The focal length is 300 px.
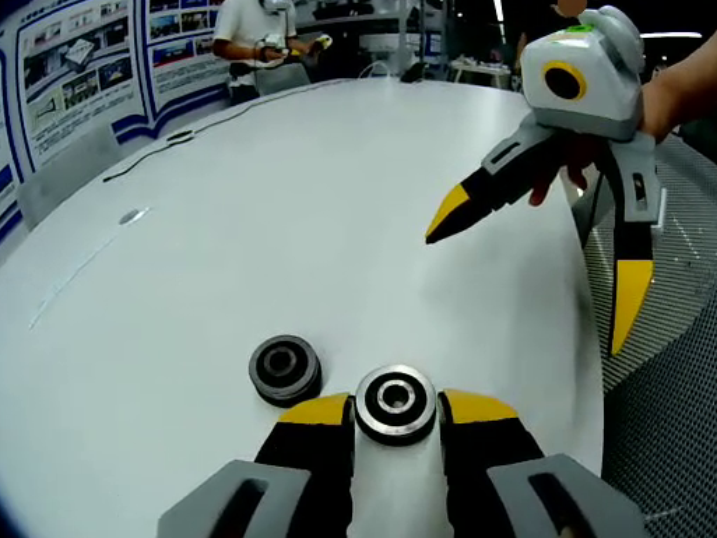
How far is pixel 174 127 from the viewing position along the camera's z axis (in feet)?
6.030

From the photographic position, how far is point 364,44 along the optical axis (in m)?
2.485

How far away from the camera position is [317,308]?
0.215 m

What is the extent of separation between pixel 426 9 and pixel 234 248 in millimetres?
3380

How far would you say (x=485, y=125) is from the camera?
1.917 feet

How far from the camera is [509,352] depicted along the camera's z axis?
171 millimetres

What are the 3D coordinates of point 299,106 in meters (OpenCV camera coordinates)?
(-0.196, -0.502, 0.818)

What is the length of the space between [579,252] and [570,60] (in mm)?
206

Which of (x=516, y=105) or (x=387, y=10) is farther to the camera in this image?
(x=387, y=10)

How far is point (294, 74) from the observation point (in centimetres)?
139.0

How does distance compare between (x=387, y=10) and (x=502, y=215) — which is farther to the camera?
(x=387, y=10)

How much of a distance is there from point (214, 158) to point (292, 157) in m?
0.189

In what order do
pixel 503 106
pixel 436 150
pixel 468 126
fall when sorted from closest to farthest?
pixel 436 150 < pixel 468 126 < pixel 503 106

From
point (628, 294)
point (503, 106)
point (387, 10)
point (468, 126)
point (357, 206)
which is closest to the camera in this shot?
point (628, 294)

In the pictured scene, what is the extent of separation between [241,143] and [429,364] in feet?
1.953

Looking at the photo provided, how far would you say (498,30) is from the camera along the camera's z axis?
10.530 ft

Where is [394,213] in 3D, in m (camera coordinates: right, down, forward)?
(0.037, -0.058, 0.303)

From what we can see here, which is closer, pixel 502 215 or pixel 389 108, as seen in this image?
pixel 502 215

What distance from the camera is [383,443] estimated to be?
13.6 cm

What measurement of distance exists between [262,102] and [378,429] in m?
1.211

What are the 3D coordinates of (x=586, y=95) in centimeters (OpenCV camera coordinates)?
(12.1, -9.5, 10.4)

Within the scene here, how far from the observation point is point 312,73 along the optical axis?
156.6 cm

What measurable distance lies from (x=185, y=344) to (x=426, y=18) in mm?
3450
